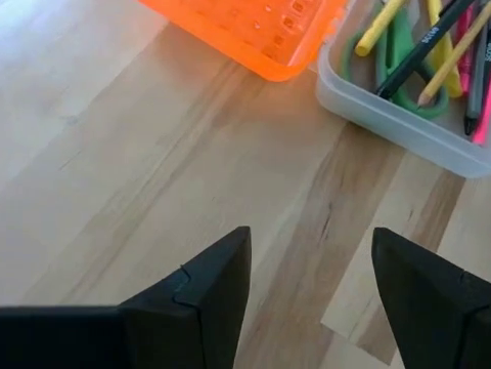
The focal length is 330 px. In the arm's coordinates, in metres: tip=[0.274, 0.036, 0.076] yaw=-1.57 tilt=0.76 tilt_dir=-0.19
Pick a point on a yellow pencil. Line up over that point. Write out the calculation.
Yellow pencil: pixel (485, 14)
Where the gripper would land: (280, 276)
Offset right in the image ≈ 0.145 m
Offset up in the image ≈ 0.184 m
Image right, in the arm's axes = (cos(yaw), sin(yaw)) = (cos(-1.57), sin(-1.57)) = (0.001, -1.000)
Image up, in the arm's axes = (-sin(yaw), cos(yaw)) = (1.000, 0.001)
Move = offset right · image right + offset up · image up = 0.145 · (0.001, -1.000) + 0.184 · (1.000, 0.001) = (0.184, -0.145) m
Target = tip + move = (0.274, 0.036) + (0.184, -0.145) = (0.458, -0.109) m
Length of the move = √(0.184² + (-0.145)²) = 0.234 m
Already lined up (within 0.02 m)? 0.234 ≥ 0.02, so no
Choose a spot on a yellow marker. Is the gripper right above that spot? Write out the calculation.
Yellow marker: pixel (376, 30)
Where the gripper would land: (280, 276)
Offset right in the image ≈ 0.060 m
Offset up in the image ≈ 0.158 m
Image right, in the arm's axes = (cos(yaw), sin(yaw)) = (cos(-1.57), sin(-1.57)) = (0.001, -1.000)
Image up, in the arm's axes = (-sin(yaw), cos(yaw)) = (1.000, 0.001)
Move = offset right · image right + offset up · image up = 0.060 · (0.001, -1.000) + 0.158 · (1.000, 0.001) = (0.158, -0.060) m
Target = tip + move = (0.274, 0.036) + (0.158, -0.060) = (0.432, -0.024) m
Length of the move = √(0.158² + (-0.060)²) = 0.169 m
Lined up (within 0.02 m)? 0.169 ≥ 0.02, so no
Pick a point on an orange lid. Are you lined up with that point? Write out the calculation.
Orange lid: pixel (269, 32)
Where the gripper would land: (280, 276)
Offset right in the image ≈ -0.011 m
Offset up in the image ≈ 0.157 m
Image right, in the arm's axes = (cos(yaw), sin(yaw)) = (cos(-1.57), sin(-1.57)) = (0.001, -1.000)
Image up, in the arm's axes = (-sin(yaw), cos(yaw)) = (1.000, 0.001)
Move = offset right · image right + offset up · image up = -0.011 · (0.001, -1.000) + 0.157 · (1.000, 0.001) = (0.157, 0.011) m
Target = tip + move = (0.274, 0.036) + (0.157, 0.011) = (0.431, 0.047) m
Length of the move = √(0.157² + 0.011²) = 0.157 m
Lined up (within 0.02 m)? 0.157 ≥ 0.02, so no
